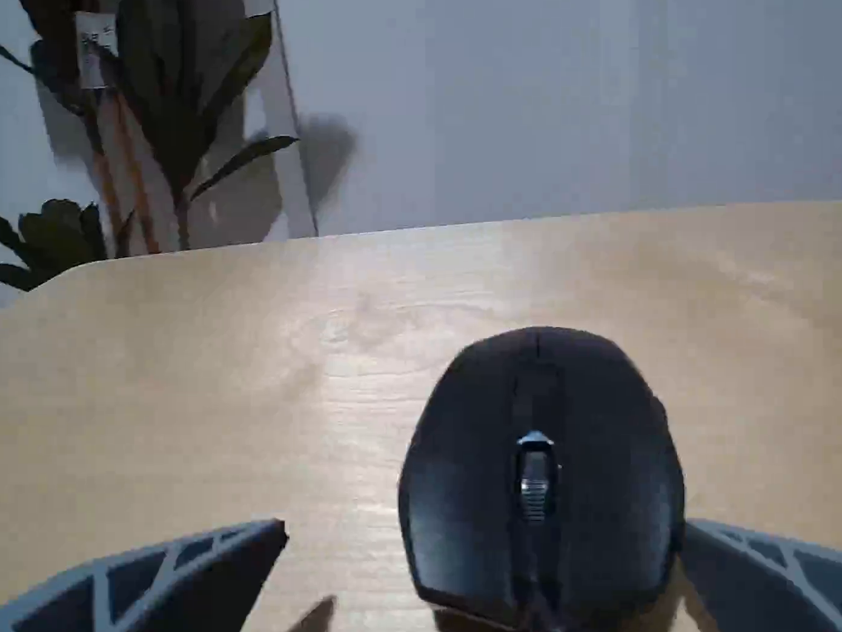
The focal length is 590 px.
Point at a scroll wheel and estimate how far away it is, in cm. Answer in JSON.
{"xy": [537, 465], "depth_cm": 11.8}
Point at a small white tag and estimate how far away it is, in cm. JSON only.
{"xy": [96, 26], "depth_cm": 84.6}
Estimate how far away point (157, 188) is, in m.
1.09
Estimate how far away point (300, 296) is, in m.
0.32
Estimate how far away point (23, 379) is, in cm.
25.4
